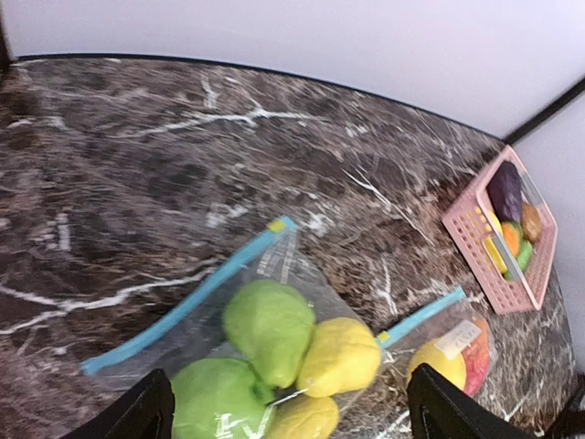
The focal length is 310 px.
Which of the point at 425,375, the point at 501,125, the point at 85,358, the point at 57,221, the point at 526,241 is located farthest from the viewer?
the point at 501,125

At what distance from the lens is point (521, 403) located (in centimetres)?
37.0

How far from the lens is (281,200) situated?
34.7 centimetres

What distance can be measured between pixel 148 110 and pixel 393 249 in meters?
0.345

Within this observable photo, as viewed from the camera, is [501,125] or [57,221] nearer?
[57,221]

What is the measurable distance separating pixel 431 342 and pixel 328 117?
33.2 centimetres

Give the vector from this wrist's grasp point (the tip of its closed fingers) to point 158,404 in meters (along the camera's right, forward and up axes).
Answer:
(-0.042, -0.011, -0.004)

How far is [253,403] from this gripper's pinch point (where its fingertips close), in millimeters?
115

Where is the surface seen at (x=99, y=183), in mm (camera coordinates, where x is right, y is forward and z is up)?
(-184, 273, 37)

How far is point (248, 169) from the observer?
0.347 m

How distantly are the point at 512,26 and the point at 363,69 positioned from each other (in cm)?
32.2

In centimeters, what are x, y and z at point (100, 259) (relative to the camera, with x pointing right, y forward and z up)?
(-16.6, 24.7, -3.4)

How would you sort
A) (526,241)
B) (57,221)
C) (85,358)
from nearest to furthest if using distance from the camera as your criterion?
(85,358) < (57,221) < (526,241)

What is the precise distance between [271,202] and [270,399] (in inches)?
8.11

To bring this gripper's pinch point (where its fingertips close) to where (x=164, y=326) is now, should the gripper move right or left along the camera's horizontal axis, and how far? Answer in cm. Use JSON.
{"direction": "left", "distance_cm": 10.1}

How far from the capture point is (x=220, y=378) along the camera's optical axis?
0.616 ft

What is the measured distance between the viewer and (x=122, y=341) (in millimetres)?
228

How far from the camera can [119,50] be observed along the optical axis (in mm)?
359

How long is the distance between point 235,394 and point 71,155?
0.277 metres

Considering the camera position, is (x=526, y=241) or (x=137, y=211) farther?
(x=526, y=241)

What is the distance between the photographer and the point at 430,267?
1.307ft

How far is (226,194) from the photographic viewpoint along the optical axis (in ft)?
1.063

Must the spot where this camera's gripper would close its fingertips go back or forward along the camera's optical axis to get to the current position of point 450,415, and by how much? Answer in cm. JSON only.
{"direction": "back", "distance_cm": 2.8}

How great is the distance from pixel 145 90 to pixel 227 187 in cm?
16.7

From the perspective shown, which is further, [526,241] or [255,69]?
[526,241]

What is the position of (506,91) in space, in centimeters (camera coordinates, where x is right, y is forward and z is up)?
(53.6, 58.0, 31.1)

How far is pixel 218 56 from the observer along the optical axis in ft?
1.372
